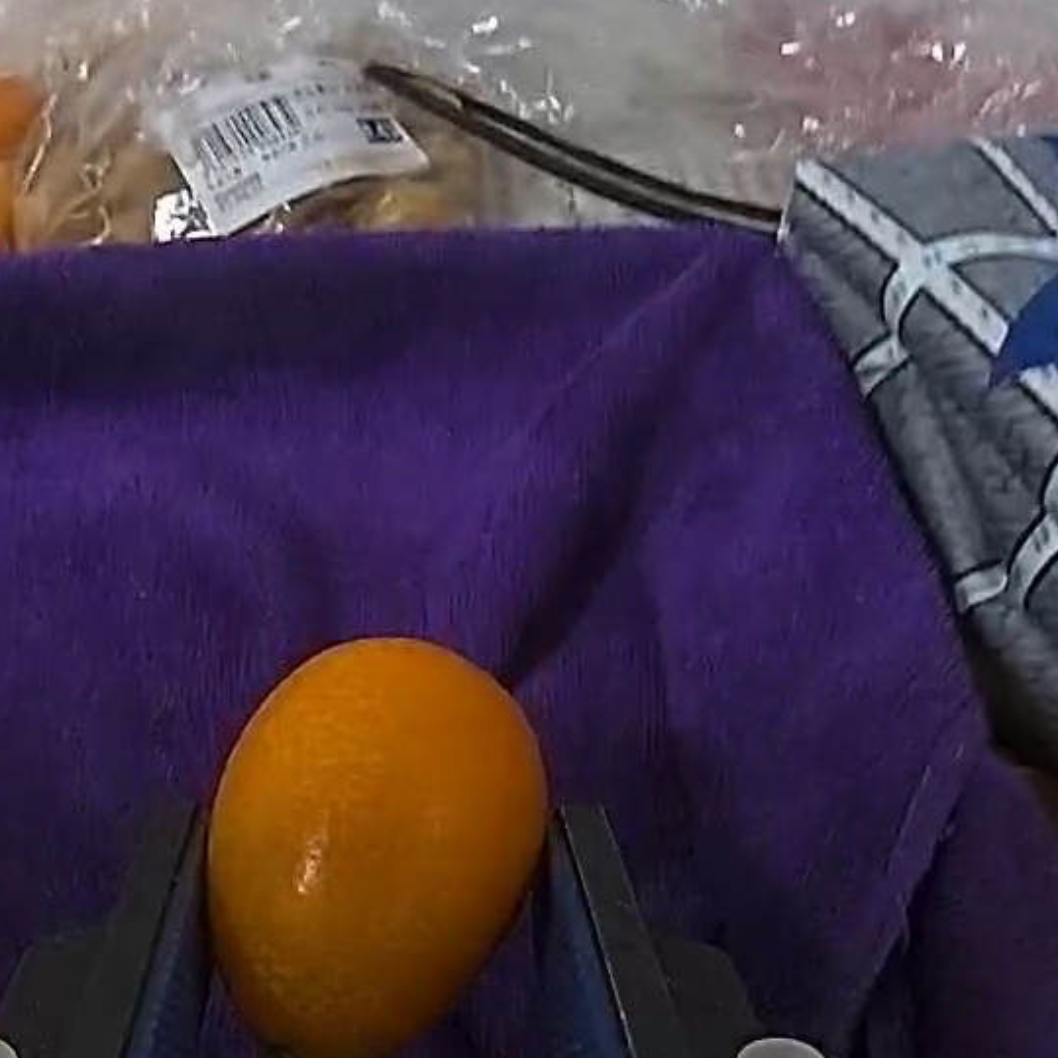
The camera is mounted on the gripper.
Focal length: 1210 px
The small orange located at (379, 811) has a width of 3 cm.
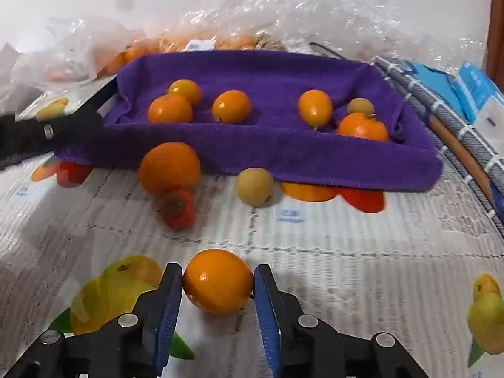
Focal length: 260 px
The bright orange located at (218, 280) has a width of 3 cm.
